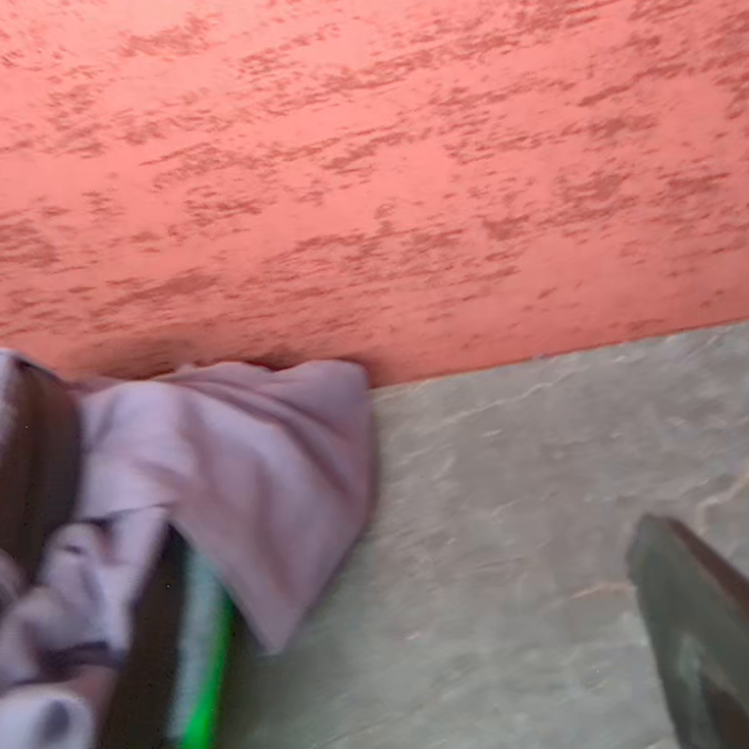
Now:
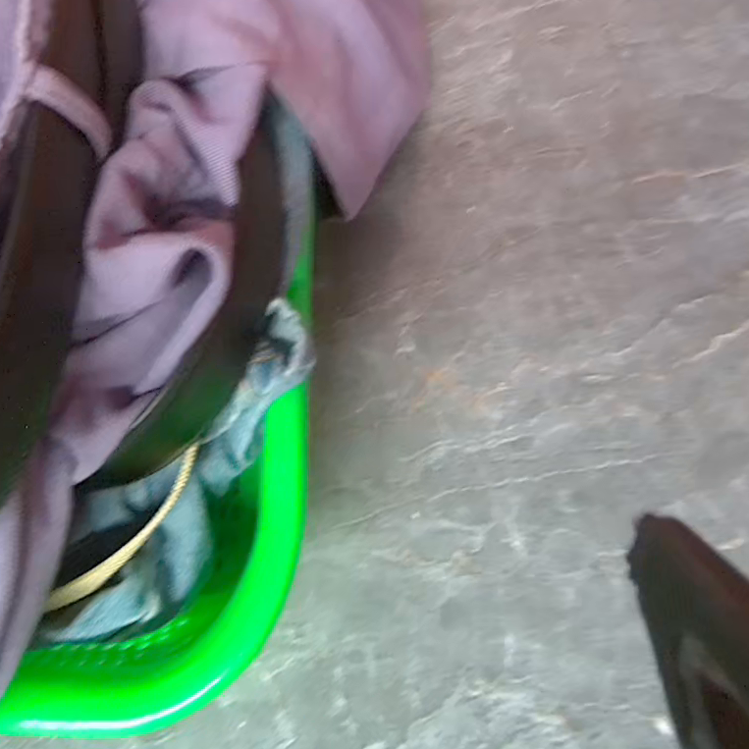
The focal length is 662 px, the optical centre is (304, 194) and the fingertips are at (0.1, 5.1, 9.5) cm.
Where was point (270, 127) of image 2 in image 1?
[179, 561]
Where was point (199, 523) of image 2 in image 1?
out of view
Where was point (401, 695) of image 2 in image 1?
out of view
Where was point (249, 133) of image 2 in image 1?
[146, 574]
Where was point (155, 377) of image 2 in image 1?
out of view
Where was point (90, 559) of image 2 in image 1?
out of view
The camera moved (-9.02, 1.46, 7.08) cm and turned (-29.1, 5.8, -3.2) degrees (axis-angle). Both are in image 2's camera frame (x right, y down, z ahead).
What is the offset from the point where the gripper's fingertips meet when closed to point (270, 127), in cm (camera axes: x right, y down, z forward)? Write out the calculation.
Match in image 1: (179, 561)
Lens distortion: small
Corrected for the turn = (179, 561) rotated by (29.1, -5.8, 3.2) degrees = (118, 188)
Parallax in x = 118 - 270 = -152 px
Pixels from centre = 118 - 304 = -186 px
Depth = (focal length · move right - pixels from centre · move ahead) / parallax = (662 · (-9.02) - (-186) · 7.08) / (-152) = (-5971.24 - (-1316.88)) / (-152) = -4654.36 / (-152) = 30.6 cm
Right of the camera ≈ -1.6 cm
Down from the camera ≈ -2.9 cm
Offset = (right, down, depth) - fingertips = (-1.6, -2.9, 30.6) - (0.1, 5.1, 9.5) = (-1.7, -8.0, 21.1) cm
Between the fingers? no
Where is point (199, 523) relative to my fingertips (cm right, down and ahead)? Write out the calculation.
Match in image 1: out of view, so can't triangulate
Depth by eye ≈ 28.5 cm
Right of the camera ≈ -4.5 cm
Down from the camera ≈ 13.3 cm
Offset = (right, down, depth) - fingertips = (-4.5, 13.3, 28.5) - (0.1, 5.1, 9.5) = (-4.6, 8.2, 19.0) cm
Between the fingers? no
